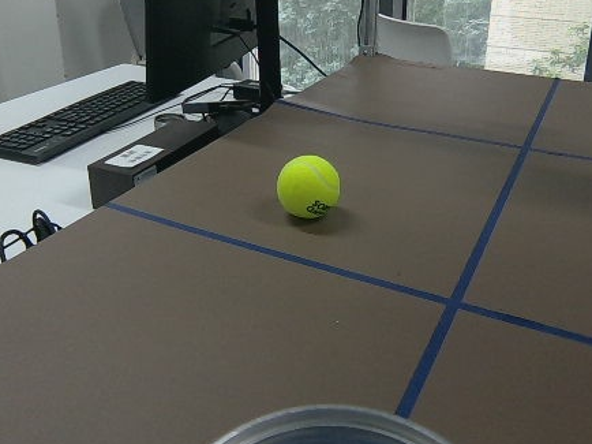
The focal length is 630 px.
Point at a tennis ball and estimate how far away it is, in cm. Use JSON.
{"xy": [307, 187], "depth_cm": 66.6}
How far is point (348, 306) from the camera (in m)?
0.546
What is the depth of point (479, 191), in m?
0.754
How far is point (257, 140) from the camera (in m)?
0.904
